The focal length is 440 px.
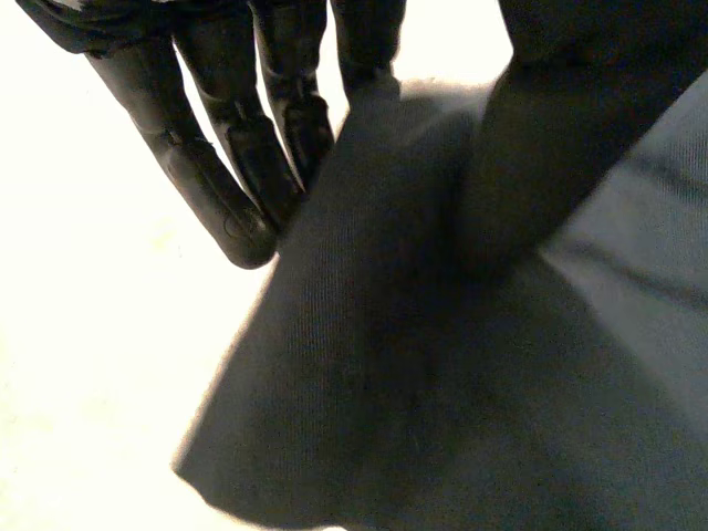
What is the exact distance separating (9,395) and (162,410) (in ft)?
0.520

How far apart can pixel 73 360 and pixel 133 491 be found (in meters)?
0.162

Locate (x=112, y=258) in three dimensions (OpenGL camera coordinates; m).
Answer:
(-0.271, 0.012, -0.483)

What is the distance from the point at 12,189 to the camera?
1.541 ft

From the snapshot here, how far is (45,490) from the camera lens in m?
0.471

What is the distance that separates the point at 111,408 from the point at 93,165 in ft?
0.898

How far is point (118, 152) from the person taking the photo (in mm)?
487

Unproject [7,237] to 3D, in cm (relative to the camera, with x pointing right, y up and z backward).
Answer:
(-37.6, 3.5, -46.5)

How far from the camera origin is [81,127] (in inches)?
18.93

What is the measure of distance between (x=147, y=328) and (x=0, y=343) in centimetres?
15.1

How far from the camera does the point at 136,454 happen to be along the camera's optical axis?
484 mm

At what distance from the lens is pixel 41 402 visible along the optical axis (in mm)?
471

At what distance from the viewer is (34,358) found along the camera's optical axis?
1.541ft

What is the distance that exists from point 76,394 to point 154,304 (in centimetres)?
12.7

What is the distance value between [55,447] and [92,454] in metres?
0.039

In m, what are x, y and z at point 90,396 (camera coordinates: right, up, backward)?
(-0.293, -0.141, -0.477)

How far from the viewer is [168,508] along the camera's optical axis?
49.2cm

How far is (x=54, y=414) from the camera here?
0.473 metres
